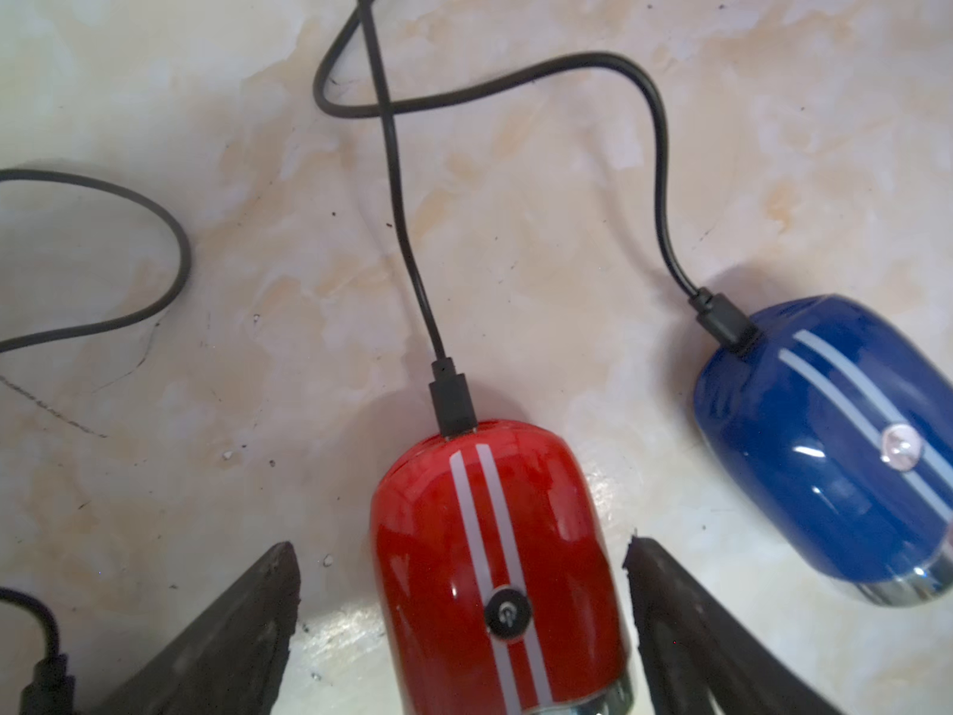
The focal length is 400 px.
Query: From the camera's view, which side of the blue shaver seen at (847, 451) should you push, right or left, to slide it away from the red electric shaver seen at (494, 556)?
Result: left
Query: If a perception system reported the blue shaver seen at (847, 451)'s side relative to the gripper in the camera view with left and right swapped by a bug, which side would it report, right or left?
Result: left
